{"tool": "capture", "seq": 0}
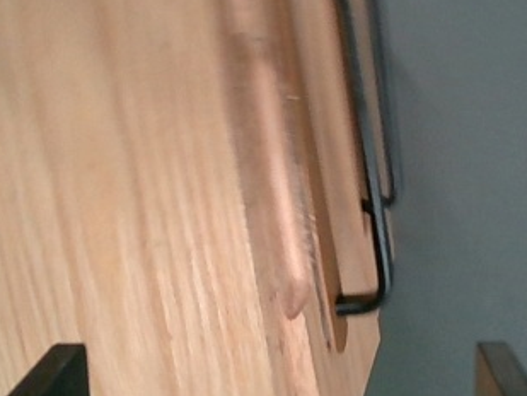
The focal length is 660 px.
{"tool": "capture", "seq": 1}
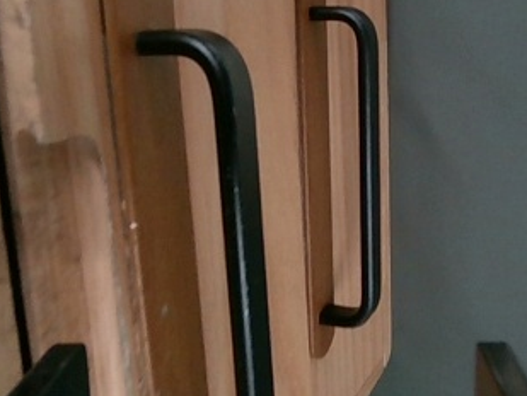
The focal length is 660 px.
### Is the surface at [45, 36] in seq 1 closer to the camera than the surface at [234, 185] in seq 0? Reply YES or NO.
YES

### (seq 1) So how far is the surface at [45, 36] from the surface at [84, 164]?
0.035m

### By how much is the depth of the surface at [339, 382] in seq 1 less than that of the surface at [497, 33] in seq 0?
0.134m

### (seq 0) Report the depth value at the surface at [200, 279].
0.291m

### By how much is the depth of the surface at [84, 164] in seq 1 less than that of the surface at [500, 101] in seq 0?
0.358m

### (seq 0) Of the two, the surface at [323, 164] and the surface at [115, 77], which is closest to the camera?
the surface at [115, 77]

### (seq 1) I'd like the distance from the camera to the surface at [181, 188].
0.208m

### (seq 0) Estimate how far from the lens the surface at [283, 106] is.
0.288m

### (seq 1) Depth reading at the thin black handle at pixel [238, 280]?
0.191m

